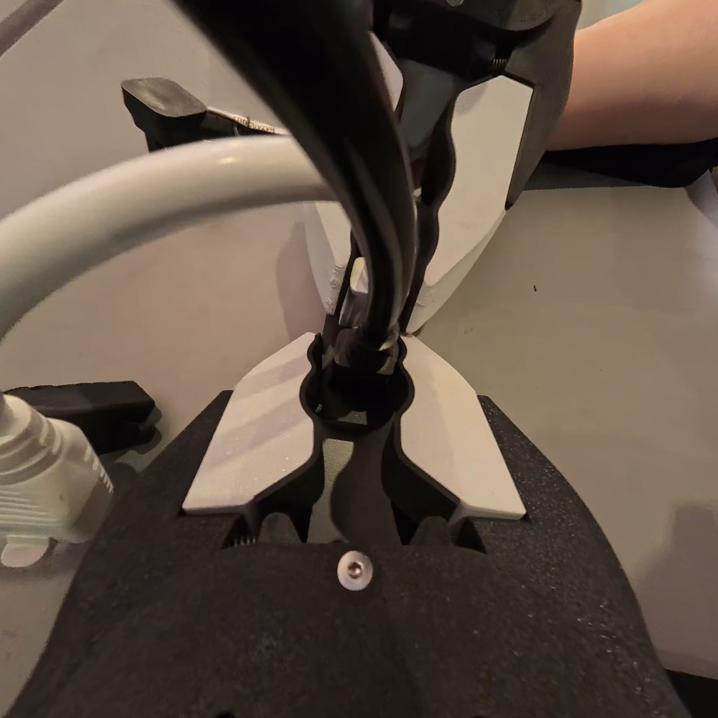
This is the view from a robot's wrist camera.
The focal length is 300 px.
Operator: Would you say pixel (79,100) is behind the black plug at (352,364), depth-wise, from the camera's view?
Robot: yes
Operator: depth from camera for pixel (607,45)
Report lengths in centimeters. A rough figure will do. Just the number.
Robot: 19
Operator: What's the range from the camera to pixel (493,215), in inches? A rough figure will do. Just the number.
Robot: 4
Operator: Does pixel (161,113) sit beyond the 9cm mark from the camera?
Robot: yes
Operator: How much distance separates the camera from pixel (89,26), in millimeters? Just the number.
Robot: 252
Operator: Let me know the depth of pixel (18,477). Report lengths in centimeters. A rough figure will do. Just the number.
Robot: 7
